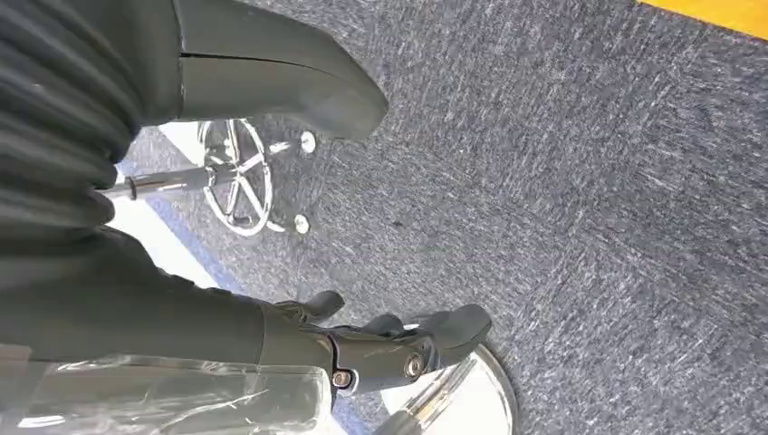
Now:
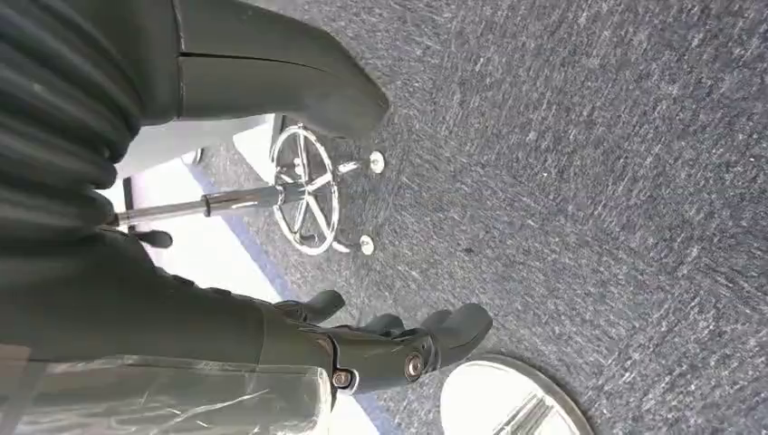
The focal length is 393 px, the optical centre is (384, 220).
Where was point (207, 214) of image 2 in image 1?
[133, 197]
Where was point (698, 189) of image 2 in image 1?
[582, 161]
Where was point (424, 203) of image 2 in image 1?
[355, 181]
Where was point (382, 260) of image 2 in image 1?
[317, 238]
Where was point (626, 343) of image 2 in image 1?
[531, 296]
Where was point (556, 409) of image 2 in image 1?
[479, 362]
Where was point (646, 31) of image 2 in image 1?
[539, 23]
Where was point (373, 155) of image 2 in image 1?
[304, 135]
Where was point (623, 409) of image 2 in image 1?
[530, 353]
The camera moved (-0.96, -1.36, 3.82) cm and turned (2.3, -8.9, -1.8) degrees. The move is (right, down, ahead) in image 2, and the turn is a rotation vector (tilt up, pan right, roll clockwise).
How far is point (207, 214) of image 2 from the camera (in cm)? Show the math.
Match in image 1: (133, 197)
Lens distortion: small
With the camera's turn undone = (133, 197) rotated by (-2.3, 8.9, 1.8) degrees = (213, 208)
Disparity in x = 213 - 207 = 6 px, too small to triangulate
Estimated depth ≈ 73.1 cm
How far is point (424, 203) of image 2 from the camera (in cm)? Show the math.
Match in image 1: (355, 181)
Lens distortion: small
With the camera's turn undone = (355, 181) rotated by (-2.3, 8.9, 1.8) degrees = (417, 197)
Disparity in x = 417 - 424 = -7 px, too small to triangulate
Estimated depth ≈ 73.1 cm
